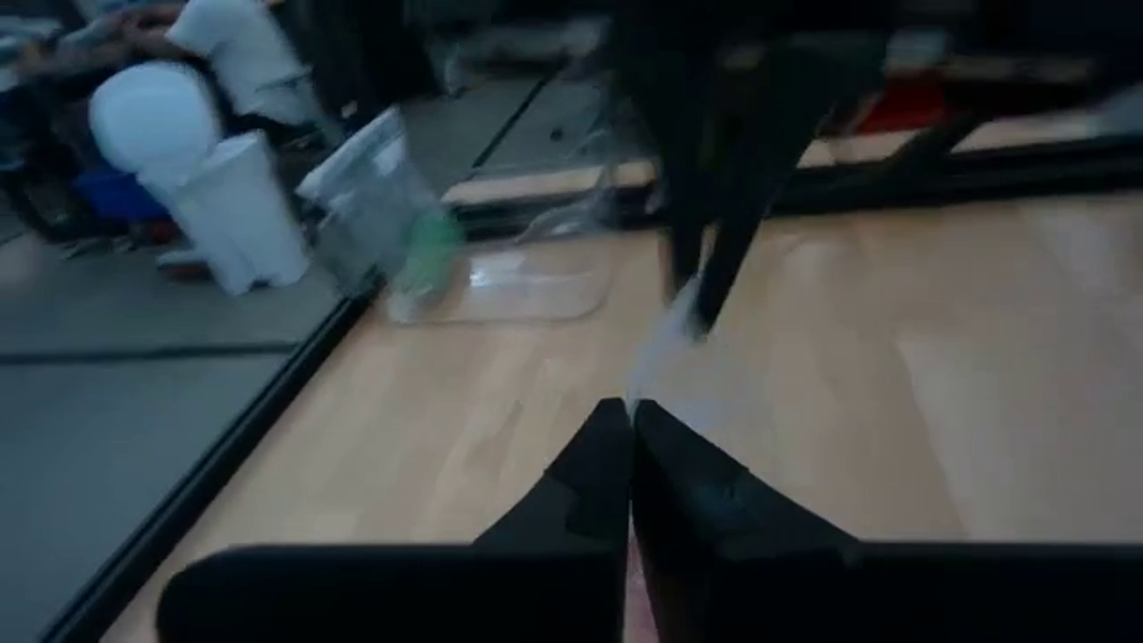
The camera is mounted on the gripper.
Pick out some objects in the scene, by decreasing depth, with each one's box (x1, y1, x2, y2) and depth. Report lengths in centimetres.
1. red object: [145, 220, 182, 245], 292.9 cm
2. blue bin: [73, 170, 170, 221], 256.0 cm
3. white trash can: [139, 132, 309, 295], 222.8 cm
4. clear plastic bag: [514, 130, 618, 245], 61.8 cm
5. green plastic bottle: [393, 209, 464, 305], 59.4 cm
6. clear plastic tray: [380, 236, 614, 325], 55.6 cm
7. clear plastic bag: [625, 279, 770, 450], 40.3 cm

